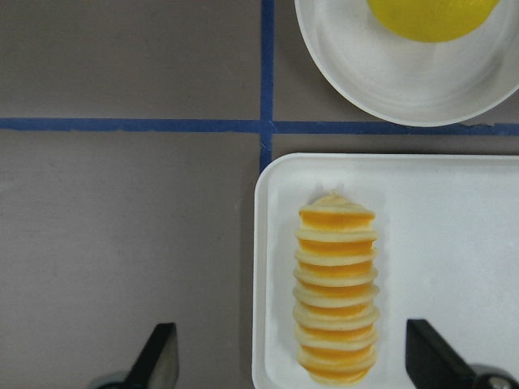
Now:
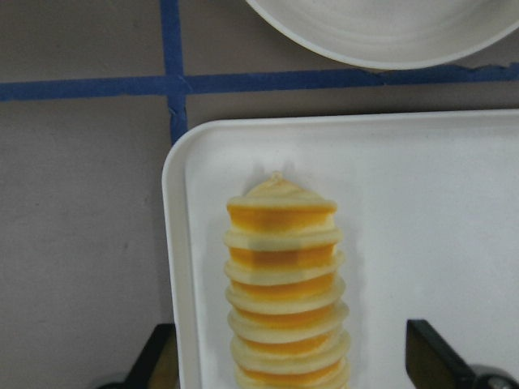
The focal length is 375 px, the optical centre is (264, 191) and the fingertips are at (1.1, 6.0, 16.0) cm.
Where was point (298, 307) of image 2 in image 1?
[347, 282]
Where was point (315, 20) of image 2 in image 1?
[365, 90]
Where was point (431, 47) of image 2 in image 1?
[442, 111]
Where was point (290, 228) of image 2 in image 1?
[346, 228]
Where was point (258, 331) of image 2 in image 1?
[318, 298]
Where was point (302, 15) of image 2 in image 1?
[357, 87]
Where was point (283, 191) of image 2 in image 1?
[340, 203]
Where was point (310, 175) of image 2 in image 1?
[355, 193]
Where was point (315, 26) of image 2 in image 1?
[365, 93]
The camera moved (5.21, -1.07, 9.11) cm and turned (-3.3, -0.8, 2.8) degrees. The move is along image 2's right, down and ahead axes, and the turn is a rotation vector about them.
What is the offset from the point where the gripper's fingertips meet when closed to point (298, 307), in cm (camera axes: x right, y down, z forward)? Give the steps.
Same point in image 1: (347, 282)
Lens distortion: small
Corrected for the turn = (347, 282) rotated by (3.3, 0.8, -2.8) degrees = (355, 255)
Shift in x = 355 - 298 = 57 px
Pixels from centre = 355 - 264 = 91 px
Depth = (focal length * move right - pixels from centre * move ahead) / shift = (375 * 5.21 - 91 * 9.11) / 57 = (1953.75 - 829.01) / 57 = 1124.74 / 57 = 19.7 cm
Right of the camera = (x - centre x) * depth / focal length = (298 - 264) * 19.7 / 375 = 1.8 cm
Down from the camera = (y - centre y) * depth / focal length = (307 - 191) * 19.7 / 375 = 6.1 cm
Offset = (right, down, depth) - fingertips = (1.8, 6.1, 19.7) - (1.1, 6.0, 16.0) = (0.7, 0.1, 3.7) cm
Would closing now pinch that exact spot? no
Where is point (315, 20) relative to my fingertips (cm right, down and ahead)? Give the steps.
Same point in image 1: (365, 90)
Lens distortion: small
Corrected for the turn = (365, 90) rotated by (3.3, 0.8, -2.8) degrees = (367, 61)
Shift in x = 367 - 315 = 52 px
Pixels from centre = 367 - 264 = 103 px
Depth = (focal length * move right - pixels from centre * move ahead) / shift = (375 * 5.21 - 103 * 9.11) / 52 = (1953.75 - 938.33) / 52 = 1015.42 / 52 = 19.5 cm
Right of the camera = (x - centre x) * depth / focal length = (315 - 264) * 19.5 / 375 = 2.7 cm
Down from the camera = (y - centre y) * depth / focal length = (20 - 191) * 19.5 / 375 = -8.9 cm
Offset = (right, down, depth) - fingertips = (2.7, -8.9, 19.5) - (1.1, 6.0, 16.0) = (1.6, -14.9, 3.5) cm
Would closing now pinch that exact spot? no
